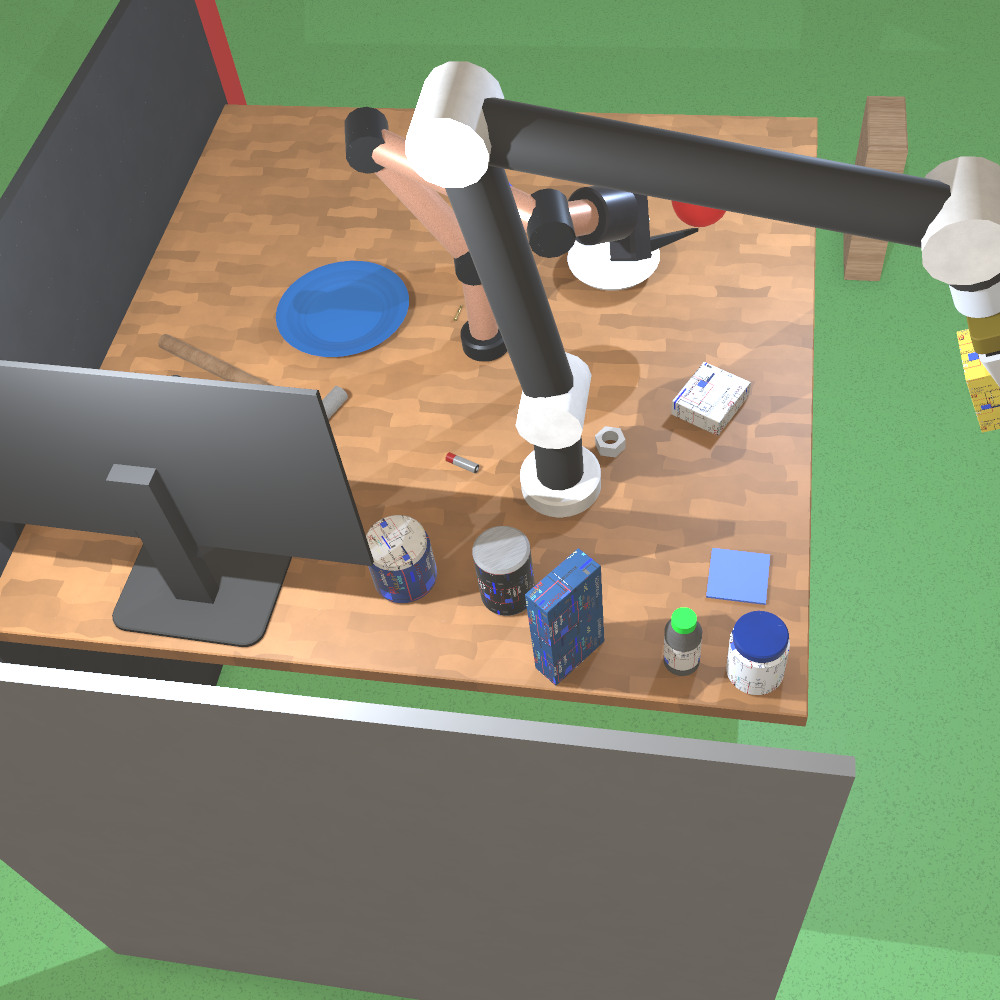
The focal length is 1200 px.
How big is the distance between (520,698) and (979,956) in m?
0.94

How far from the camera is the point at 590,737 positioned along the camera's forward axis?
113.4 cm

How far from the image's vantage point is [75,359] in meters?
1.86

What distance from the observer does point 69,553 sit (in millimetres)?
1716

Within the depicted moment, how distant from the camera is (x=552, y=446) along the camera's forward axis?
155.8 cm

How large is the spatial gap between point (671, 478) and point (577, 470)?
0.485ft

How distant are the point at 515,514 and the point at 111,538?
584 millimetres

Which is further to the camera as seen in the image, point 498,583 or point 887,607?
point 887,607

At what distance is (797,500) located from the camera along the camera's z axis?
165.4 centimetres

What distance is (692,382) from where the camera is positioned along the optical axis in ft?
5.76

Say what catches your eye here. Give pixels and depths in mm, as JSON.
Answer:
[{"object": "tile", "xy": [738, 576], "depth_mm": 1586}, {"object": "can", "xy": [503, 569], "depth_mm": 1500}]

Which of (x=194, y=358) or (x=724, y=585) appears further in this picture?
(x=194, y=358)

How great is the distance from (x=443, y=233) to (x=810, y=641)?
1239 millimetres

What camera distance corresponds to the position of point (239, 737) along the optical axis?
4.103 feet

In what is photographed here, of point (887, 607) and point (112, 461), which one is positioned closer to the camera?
point (112, 461)

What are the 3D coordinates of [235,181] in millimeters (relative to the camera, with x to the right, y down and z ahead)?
(-482, -580, 2182)

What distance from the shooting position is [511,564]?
1503mm

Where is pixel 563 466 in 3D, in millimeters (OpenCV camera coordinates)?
(86, -45, 1616)
